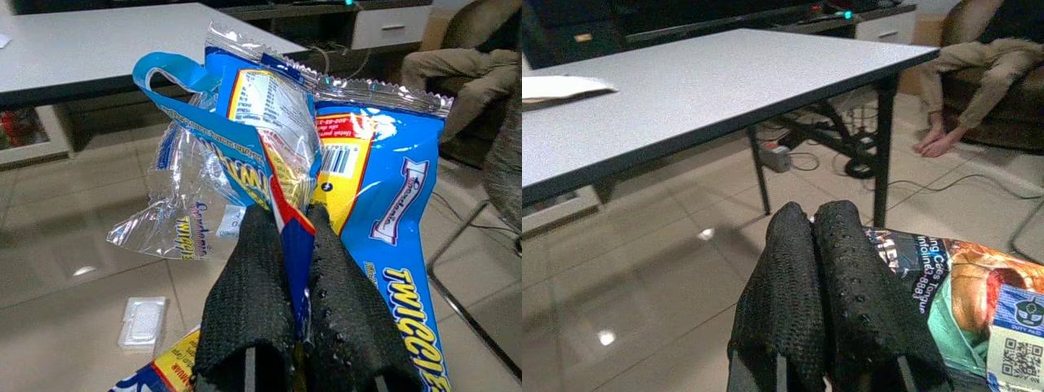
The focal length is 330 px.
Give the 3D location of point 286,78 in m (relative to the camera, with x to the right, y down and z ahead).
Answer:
(0.010, -0.044, 0.127)

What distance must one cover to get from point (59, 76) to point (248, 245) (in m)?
0.513

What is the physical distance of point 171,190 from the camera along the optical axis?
0.125 m

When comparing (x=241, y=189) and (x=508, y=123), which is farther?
(x=508, y=123)

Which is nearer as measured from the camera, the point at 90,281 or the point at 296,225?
the point at 296,225

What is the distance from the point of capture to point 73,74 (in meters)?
0.469

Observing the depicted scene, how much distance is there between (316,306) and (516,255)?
53.33 inches

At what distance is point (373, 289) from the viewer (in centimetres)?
6.5

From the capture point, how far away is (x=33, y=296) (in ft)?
3.190

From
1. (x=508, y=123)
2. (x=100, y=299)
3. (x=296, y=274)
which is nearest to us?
(x=296, y=274)

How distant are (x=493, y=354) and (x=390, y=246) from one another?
3.289 feet

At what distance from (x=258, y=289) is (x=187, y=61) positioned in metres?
0.088

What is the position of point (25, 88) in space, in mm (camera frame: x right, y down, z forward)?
(-307, -136, 432)

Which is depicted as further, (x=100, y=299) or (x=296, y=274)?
(x=100, y=299)

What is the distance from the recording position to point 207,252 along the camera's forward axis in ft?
0.428

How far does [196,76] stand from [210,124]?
0.034 meters

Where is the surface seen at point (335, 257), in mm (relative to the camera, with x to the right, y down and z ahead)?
(16, 13, 69)

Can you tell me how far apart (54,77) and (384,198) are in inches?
19.87

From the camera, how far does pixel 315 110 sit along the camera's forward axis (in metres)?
0.129

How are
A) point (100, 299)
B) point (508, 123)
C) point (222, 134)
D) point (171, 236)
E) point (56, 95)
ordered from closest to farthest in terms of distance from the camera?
point (222, 134), point (171, 236), point (56, 95), point (508, 123), point (100, 299)

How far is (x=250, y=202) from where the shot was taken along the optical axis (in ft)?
0.344

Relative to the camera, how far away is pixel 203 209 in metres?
0.122

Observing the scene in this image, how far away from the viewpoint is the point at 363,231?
0.384ft
